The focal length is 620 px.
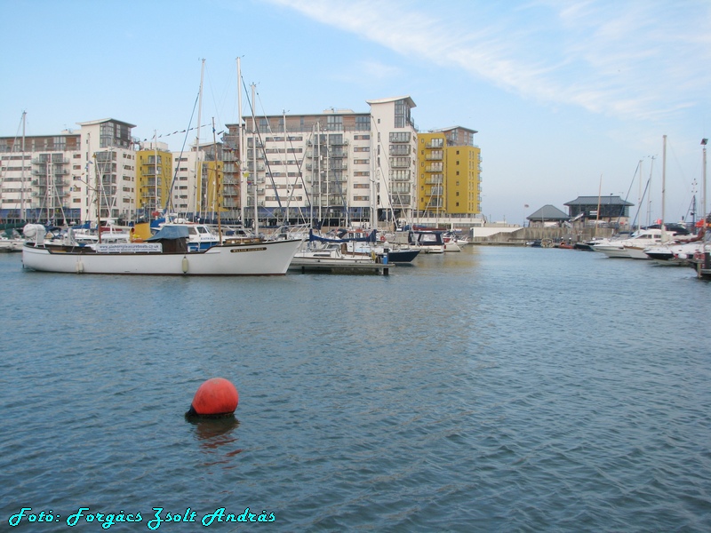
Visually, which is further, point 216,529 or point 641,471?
point 641,471

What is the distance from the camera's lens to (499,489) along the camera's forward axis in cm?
982

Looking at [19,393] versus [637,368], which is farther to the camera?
[637,368]

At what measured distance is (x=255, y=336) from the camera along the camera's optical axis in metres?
21.9

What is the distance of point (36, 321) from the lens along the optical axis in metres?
24.6

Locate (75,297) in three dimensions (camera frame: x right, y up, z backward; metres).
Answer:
(-14.94, -1.63, -32.88)

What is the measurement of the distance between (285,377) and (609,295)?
29174 millimetres

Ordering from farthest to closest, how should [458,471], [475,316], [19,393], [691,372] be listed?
[475,316] → [691,372] → [19,393] → [458,471]

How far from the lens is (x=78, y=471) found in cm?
1013

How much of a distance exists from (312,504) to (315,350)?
10.5 m

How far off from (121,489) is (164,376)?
21.6 feet

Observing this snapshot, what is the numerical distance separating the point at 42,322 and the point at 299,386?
14.4 m

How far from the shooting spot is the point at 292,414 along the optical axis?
13.1 m

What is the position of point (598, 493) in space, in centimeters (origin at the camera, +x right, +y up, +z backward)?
(385, -360, -978)

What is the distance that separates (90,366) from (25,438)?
5638 millimetres

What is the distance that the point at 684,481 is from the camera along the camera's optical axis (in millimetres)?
10211

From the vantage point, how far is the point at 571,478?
10.3 metres

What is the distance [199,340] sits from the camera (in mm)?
20906

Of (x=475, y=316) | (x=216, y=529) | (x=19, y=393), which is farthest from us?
(x=475, y=316)

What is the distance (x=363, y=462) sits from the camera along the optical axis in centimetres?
1073

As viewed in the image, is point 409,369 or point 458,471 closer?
point 458,471

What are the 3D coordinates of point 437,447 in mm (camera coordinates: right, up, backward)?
(1535, -3378, -11523)

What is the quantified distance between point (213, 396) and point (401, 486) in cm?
475
